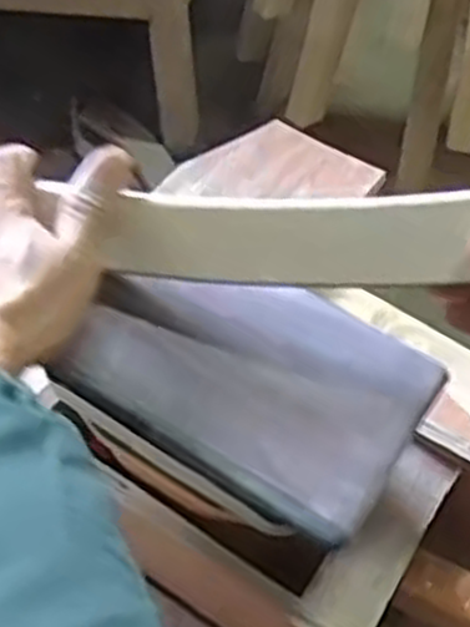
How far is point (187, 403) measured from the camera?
464 millimetres

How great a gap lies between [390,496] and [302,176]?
0.35m

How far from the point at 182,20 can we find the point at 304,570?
0.84m

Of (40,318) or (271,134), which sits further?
(271,134)

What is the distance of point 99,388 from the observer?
475mm

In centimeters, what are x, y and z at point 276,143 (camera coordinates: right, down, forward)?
(3.6, -14.9, 82.2)

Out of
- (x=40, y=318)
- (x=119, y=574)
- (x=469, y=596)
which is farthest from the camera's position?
(x=469, y=596)

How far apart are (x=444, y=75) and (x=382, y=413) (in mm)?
775

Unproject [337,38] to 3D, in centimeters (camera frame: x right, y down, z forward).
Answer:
(12.4, -33.7, 113.2)

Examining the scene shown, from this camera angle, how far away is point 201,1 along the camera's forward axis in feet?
5.19

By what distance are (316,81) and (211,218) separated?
78.6 cm

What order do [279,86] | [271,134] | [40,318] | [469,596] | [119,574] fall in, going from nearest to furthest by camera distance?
[119,574]
[40,318]
[469,596]
[271,134]
[279,86]

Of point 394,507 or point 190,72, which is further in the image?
point 190,72

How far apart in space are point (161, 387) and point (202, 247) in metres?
0.07

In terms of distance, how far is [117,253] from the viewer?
1.559 ft

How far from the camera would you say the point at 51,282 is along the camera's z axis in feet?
1.42

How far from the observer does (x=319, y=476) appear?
442 mm

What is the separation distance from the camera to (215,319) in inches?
19.43

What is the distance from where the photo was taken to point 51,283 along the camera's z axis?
0.43 metres

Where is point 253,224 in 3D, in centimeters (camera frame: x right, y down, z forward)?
(0.9, -4.2, 44.4)

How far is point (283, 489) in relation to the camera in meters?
0.44

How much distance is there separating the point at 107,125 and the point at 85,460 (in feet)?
3.65
